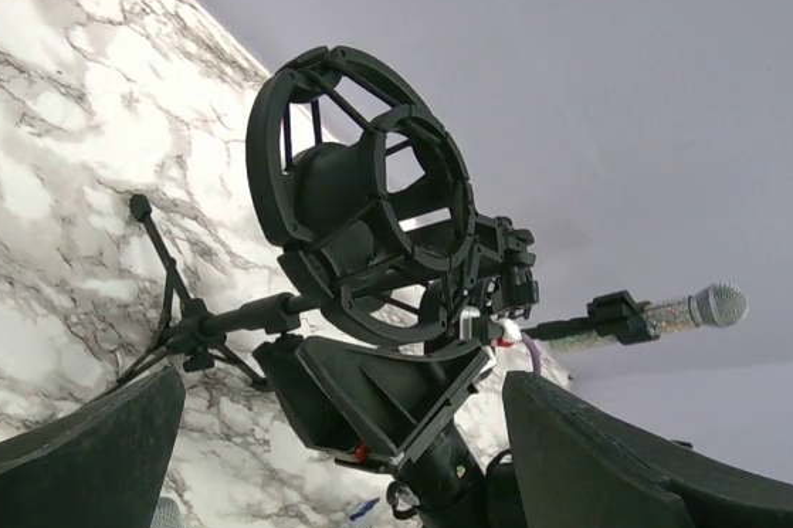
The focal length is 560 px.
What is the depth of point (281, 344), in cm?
34.5
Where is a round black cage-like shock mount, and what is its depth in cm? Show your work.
Pixel: (326, 203)
Opposite edges: (293, 61), (436, 335)
Apparent size = √((436 − 293)² + (335 − 61)²) = 309 px
True size ≈ 9.5 cm
Depth = focal length × true size ÷ apparent size = 560 × 9.5 ÷ 309 = 17.2 cm
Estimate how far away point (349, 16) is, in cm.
52.0
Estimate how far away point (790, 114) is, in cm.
52.2
